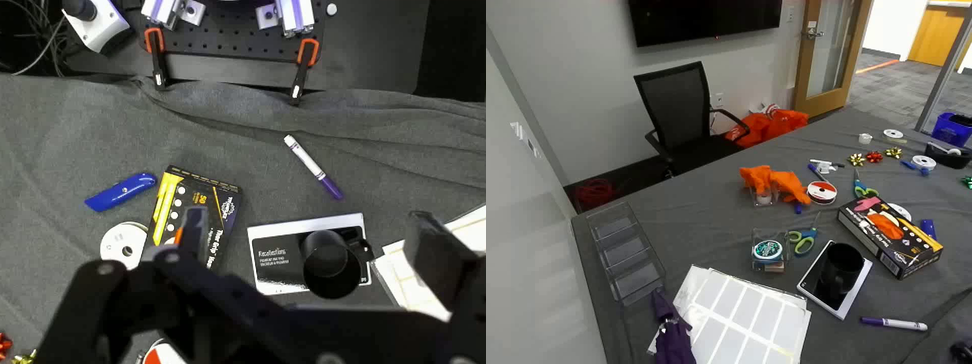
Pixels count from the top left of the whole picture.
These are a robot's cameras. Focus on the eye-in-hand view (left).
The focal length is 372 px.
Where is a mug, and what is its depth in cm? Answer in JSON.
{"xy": [330, 261], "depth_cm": 60.3}
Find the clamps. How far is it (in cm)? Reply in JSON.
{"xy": [301, 76], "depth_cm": 60.6}
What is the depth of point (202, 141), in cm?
65.6
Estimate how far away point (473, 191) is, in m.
0.610
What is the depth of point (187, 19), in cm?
64.3
